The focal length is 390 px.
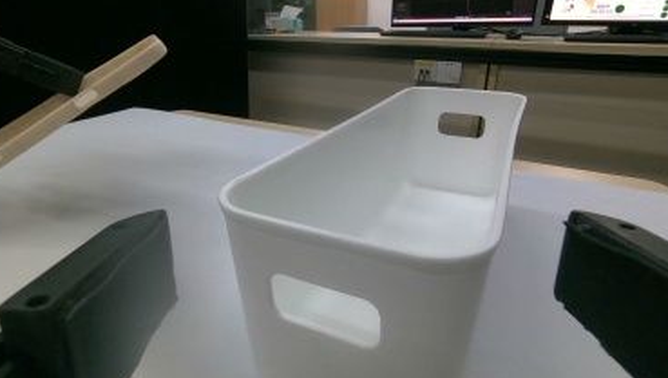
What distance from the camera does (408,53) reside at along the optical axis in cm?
116.6

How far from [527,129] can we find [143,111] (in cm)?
128.1

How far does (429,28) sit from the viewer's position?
1.761 meters

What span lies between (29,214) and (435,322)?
0.366 m

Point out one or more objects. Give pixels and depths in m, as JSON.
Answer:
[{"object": "white bin", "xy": [370, 243], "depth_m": 0.114}]

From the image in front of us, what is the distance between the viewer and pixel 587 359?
20.1 centimetres

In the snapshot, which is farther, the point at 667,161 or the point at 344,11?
the point at 344,11

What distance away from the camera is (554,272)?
0.266 metres

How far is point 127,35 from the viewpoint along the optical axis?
1.537m

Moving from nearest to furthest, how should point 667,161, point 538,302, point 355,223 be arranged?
point 538,302
point 355,223
point 667,161

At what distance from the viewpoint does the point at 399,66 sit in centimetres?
153.2

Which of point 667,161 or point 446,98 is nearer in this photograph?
point 446,98

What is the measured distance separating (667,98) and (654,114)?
55 millimetres

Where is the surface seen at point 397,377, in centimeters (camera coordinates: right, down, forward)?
(2.2, 6.4, 13.2)

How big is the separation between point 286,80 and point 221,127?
1.272m

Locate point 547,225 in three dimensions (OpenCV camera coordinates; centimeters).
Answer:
(17.4, 3.0, 32.2)

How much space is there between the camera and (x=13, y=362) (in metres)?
0.054

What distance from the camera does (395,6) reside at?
5.930 feet
